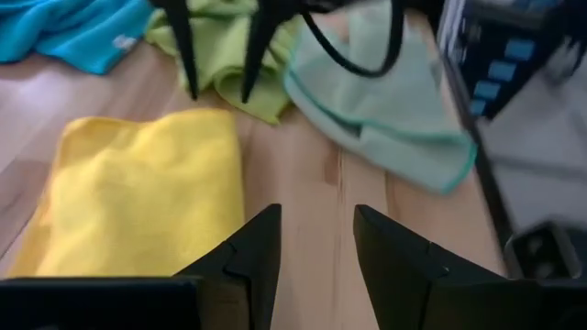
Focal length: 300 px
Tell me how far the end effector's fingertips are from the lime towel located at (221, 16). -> 349 millimeters
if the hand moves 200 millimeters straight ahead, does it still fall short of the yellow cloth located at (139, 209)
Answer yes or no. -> no
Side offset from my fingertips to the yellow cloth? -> left: 119 millimeters
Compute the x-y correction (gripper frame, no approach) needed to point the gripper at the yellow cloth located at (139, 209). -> left: 119 millimeters, down: 42 millimeters
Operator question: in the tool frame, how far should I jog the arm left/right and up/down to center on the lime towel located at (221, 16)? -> left: 104 millimeters, up: 107 millimeters
